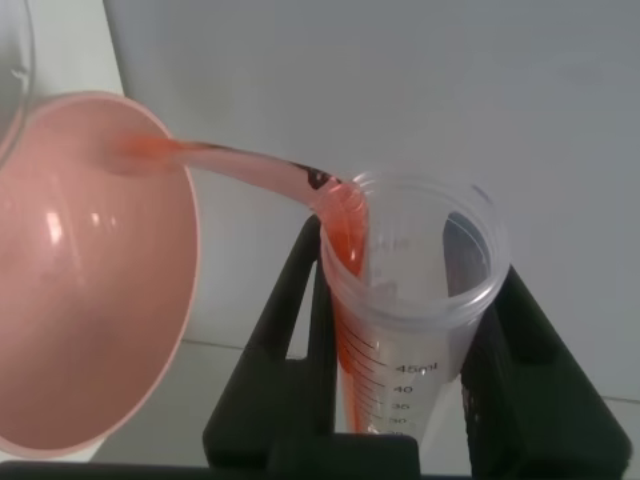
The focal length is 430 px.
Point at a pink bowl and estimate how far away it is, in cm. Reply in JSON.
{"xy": [60, 288], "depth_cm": 21.8}
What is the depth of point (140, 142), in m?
0.210
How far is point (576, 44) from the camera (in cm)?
23.4
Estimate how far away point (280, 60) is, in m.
0.260
